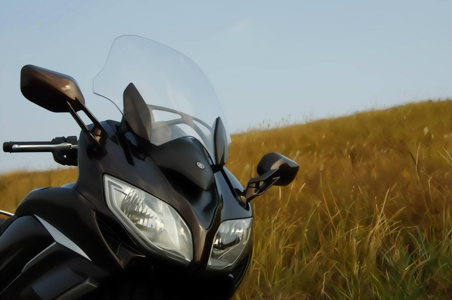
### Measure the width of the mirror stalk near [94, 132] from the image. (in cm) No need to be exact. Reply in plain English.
The true width of the mirror stalk near [94, 132] is 5 centimeters.

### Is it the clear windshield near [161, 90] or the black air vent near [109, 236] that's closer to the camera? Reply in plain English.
The nearer to the camera, of the clear windshield near [161, 90] and the black air vent near [109, 236], is the black air vent.

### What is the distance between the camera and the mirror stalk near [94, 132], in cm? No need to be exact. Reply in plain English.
Looking through the camera, the mirror stalk near [94, 132] is about 153 centimeters away.

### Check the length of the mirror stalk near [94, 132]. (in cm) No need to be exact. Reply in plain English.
In real life, the mirror stalk near [94, 132] is about 16 centimeters long.

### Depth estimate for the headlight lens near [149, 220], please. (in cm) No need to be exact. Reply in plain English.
Seen from the camera, the headlight lens near [149, 220] lies at a depth of 136 centimeters.

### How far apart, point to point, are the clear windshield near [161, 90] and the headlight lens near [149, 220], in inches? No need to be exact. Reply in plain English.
The Euclidean distance from the clear windshield near [161, 90] to the headlight lens near [149, 220] measures 16 inches.

